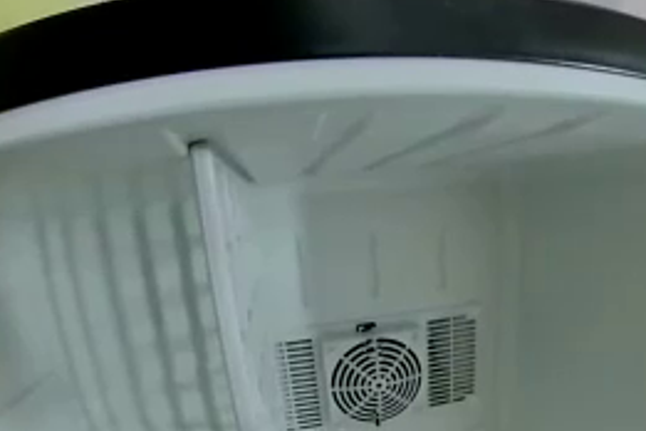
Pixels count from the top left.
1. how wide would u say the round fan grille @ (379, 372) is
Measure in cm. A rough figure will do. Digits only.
8
